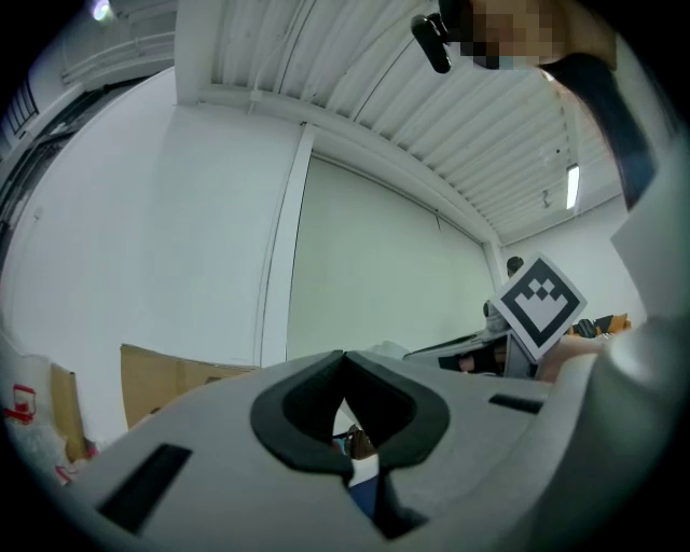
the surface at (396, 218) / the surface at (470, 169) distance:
1.62 m.
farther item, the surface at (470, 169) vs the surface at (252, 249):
The surface at (470, 169).
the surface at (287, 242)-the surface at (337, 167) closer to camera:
The surface at (287, 242).
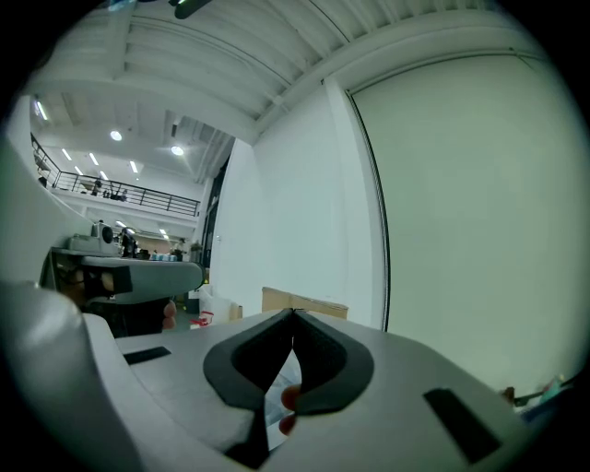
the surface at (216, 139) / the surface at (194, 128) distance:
0.86 m.
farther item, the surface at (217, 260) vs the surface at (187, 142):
The surface at (187, 142).
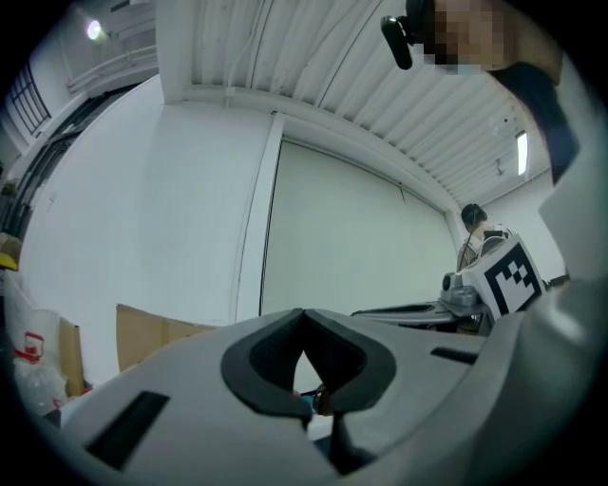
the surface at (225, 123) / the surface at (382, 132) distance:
1.98 m.
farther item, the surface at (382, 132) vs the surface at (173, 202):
The surface at (382, 132).
